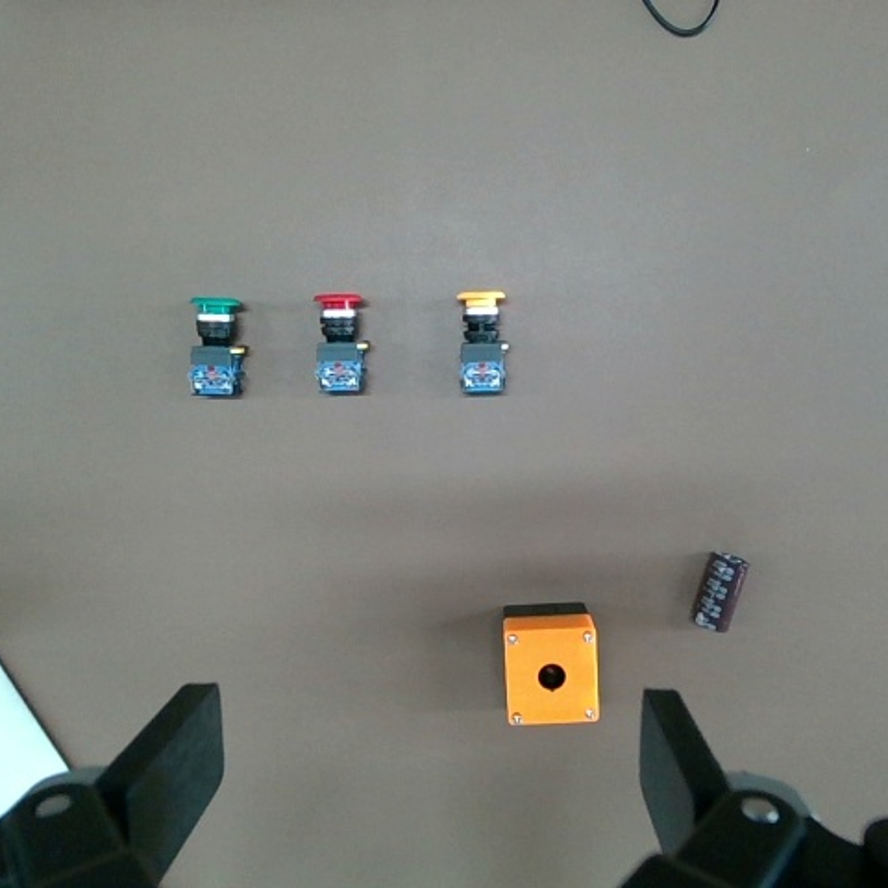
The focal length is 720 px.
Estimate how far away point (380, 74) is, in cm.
56.9
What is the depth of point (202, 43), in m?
0.57
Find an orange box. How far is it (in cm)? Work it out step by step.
Location: (548, 639)
Edges: (506, 665), (597, 662)
Size in the image = √((597 - 506)² + (665 - 662)²) = 91 px
Actual size ≈ 7.1 cm
Depth = focal length × actual size / size in the image = 720 × 7.1 / 91 = 56.2 cm
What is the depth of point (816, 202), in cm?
57.7
